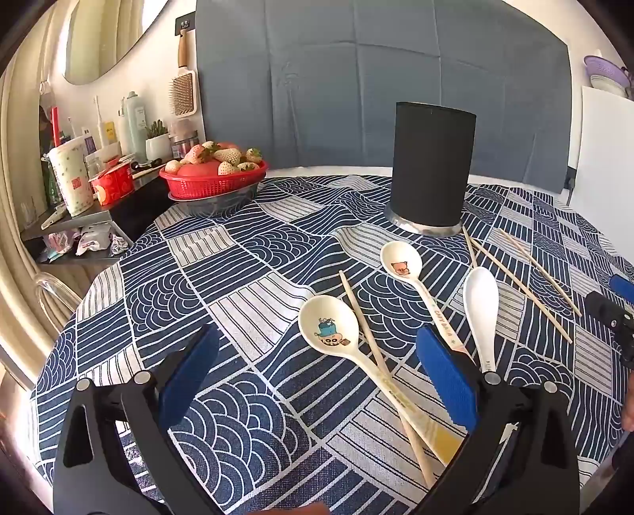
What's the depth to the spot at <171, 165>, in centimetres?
29.9 centimetres.
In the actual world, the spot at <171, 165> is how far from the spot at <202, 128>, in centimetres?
Roughly 28.5 centimetres in a straight line.
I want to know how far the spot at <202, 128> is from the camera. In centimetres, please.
That's 50.2 centimetres.
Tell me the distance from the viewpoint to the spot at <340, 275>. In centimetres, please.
That's 21.3 centimetres.
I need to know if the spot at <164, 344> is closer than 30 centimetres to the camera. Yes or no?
yes
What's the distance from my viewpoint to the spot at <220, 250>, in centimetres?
The spot at <220, 250> sits about 25.5 centimetres away.
